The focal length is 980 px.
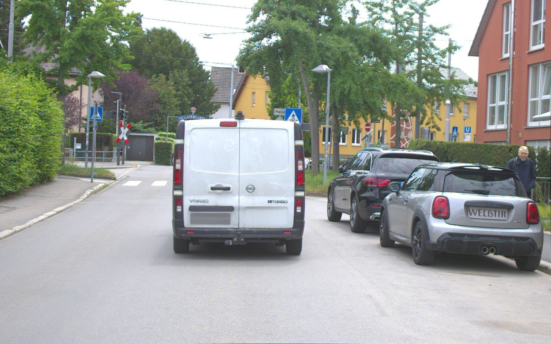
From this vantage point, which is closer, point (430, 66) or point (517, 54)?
point (517, 54)

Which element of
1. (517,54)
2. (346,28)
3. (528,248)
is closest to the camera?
(528,248)

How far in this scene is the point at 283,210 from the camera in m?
13.1

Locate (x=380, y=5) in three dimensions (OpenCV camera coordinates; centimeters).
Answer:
(548, -837, 5067)

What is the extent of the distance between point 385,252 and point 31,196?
1391cm

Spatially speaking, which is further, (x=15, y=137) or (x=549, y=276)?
(x=15, y=137)

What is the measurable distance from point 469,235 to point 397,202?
8.68 ft

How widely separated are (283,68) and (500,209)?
2207 centimetres

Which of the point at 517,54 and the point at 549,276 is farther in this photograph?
the point at 517,54

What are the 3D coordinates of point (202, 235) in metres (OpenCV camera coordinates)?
(-0.93, 0.87, 12.77)

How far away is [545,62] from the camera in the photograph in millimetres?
34583

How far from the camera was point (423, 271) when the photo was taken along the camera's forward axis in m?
12.8

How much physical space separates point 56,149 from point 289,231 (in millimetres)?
19059

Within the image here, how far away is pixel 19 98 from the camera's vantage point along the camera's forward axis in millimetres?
23832

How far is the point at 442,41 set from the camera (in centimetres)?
5136

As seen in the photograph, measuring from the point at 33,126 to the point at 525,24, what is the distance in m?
19.1

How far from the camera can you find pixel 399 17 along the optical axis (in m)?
51.9

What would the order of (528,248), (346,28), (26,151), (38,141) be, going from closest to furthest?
(528,248) → (26,151) → (38,141) → (346,28)

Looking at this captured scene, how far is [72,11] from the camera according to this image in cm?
4225

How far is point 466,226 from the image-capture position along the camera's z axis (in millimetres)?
13117

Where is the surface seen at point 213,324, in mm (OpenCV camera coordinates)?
(-524, 1344, 8544)

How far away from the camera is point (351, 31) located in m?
42.3

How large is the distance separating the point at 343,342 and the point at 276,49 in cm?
2698
